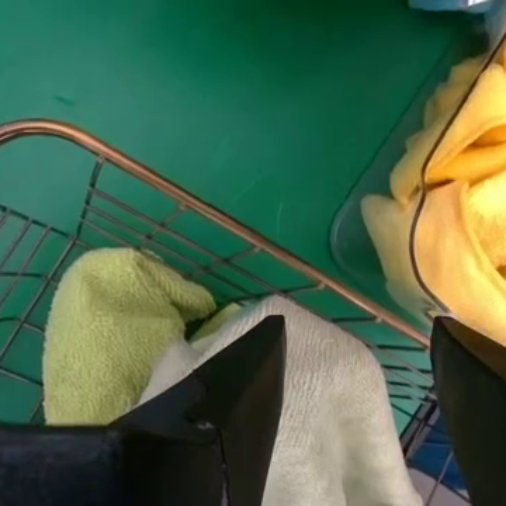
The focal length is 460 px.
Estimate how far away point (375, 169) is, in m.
0.318
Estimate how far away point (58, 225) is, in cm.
24.7
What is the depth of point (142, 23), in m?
0.258
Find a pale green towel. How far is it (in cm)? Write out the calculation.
Position in the image: (125, 301)
Endpoints: (43, 404), (162, 264)
Apparent size = √((162 - 43)² + (404 - 264)²) = 184 px
Real size ≈ 8.6 cm
Distance = focal length · real size / apparent size = 460 · 8.6 / 184 = 21.5 cm
